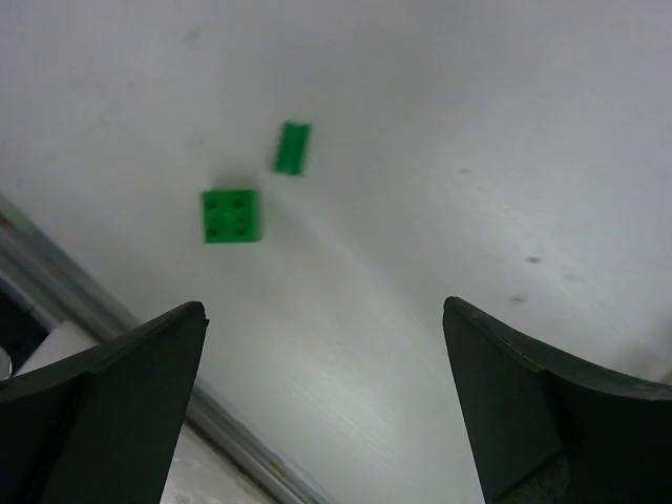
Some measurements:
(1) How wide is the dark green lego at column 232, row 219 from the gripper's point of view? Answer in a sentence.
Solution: Side to side, the width of the dark green lego at column 232, row 219 is about 0.034 m.
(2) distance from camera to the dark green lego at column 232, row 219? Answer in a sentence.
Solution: From the look of it, the dark green lego at column 232, row 219 is 0.246 m from the camera.
